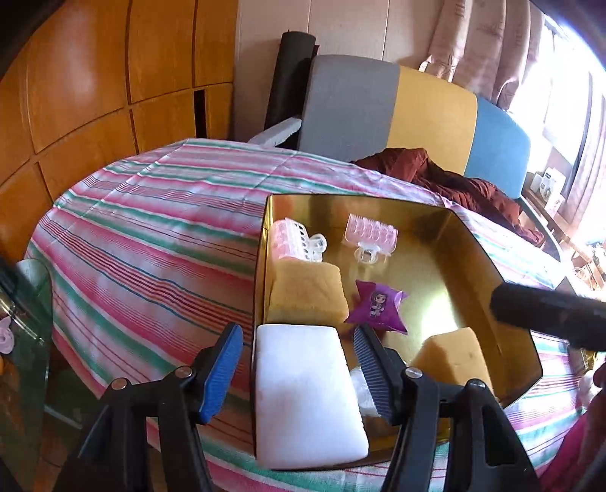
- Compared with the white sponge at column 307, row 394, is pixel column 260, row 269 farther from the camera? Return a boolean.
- true
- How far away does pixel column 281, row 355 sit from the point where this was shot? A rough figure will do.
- It's roughly 13 centimetres from the lens.
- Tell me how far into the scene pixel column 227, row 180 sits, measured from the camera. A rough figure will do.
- Roughly 41 centimetres from the viewpoint.
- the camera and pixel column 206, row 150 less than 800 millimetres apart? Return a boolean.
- true
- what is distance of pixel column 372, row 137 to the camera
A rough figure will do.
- It's roughly 85 centimetres from the lens.
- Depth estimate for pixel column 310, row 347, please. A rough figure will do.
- Looks like 14 centimetres.
